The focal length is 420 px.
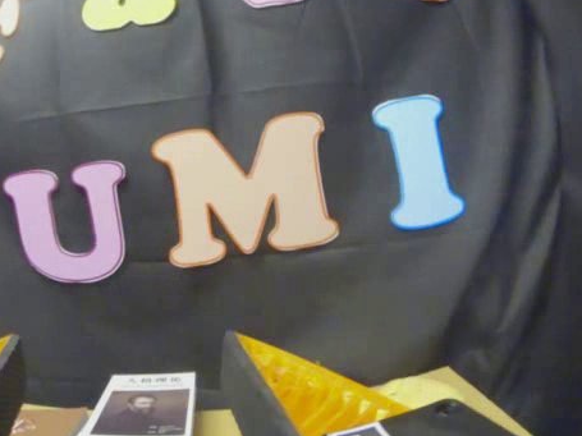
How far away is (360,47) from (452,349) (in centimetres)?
78.3

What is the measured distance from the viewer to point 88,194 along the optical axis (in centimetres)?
84.6

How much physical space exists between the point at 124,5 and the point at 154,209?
1.876 ft

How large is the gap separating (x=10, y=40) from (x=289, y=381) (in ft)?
3.702

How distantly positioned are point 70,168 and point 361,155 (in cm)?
64.4

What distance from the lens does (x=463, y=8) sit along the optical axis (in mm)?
850

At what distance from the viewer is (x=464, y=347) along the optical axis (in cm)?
86.9

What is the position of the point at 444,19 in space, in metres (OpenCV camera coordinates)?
(0.415, -0.499, 0.855)

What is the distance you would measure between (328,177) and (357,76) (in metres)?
0.258

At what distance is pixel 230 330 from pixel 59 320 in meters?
0.410

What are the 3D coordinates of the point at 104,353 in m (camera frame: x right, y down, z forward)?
(-0.411, 0.382, 0.878)

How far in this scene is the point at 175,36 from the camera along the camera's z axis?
842 millimetres

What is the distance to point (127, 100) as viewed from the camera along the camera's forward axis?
0.842m

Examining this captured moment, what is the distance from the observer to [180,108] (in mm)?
851

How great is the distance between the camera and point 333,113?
869 millimetres

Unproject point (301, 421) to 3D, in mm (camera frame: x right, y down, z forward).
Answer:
(8, 60, 99)

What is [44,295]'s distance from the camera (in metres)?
0.855

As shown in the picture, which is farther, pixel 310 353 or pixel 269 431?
pixel 310 353

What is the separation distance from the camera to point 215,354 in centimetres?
89.1

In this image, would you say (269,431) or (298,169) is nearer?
(269,431)
